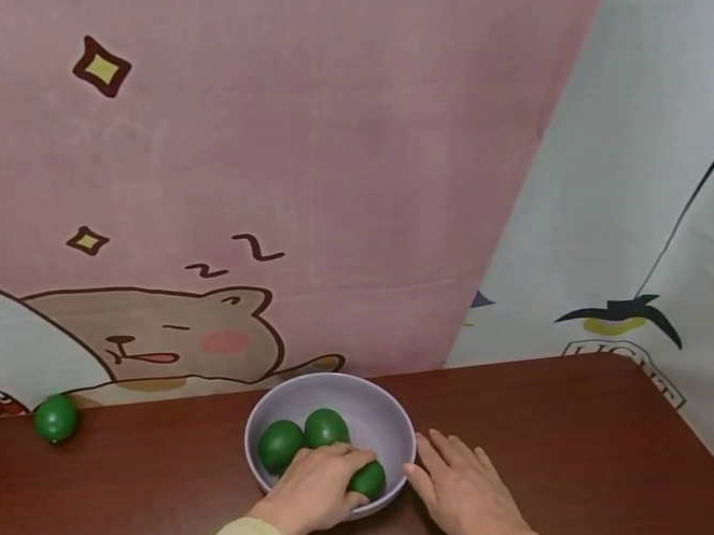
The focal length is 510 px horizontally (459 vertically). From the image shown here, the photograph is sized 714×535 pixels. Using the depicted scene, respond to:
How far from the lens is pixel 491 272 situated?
0.632m

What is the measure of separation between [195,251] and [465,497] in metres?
0.386

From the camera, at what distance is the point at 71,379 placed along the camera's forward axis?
2.141 ft

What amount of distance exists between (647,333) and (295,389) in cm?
49.2

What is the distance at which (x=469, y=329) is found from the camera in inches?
28.38

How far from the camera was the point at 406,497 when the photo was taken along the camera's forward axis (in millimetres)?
617

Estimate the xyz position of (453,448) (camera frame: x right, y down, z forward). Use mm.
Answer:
(111, 235, 603)

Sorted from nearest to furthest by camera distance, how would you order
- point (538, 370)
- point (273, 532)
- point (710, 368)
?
point (273, 532)
point (710, 368)
point (538, 370)

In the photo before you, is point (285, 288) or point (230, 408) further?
point (230, 408)

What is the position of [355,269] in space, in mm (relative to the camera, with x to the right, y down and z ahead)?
(-3, 3, 575)

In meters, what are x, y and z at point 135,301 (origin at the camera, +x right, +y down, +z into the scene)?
(-0.250, 0.041, 0.540)

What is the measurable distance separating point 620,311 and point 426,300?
0.284 meters

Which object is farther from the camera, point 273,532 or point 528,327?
point 528,327

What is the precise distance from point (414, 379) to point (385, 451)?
0.162 metres

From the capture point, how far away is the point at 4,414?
26.90 inches

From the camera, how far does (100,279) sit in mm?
504

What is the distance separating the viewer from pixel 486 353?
780 mm

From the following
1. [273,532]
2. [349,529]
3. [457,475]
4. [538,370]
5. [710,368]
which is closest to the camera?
[273,532]

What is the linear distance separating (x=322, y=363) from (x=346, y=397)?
7.6cm

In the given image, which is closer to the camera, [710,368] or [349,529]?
[349,529]

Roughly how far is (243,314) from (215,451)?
0.243m

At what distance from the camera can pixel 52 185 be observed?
16.06 inches

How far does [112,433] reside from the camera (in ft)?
2.231
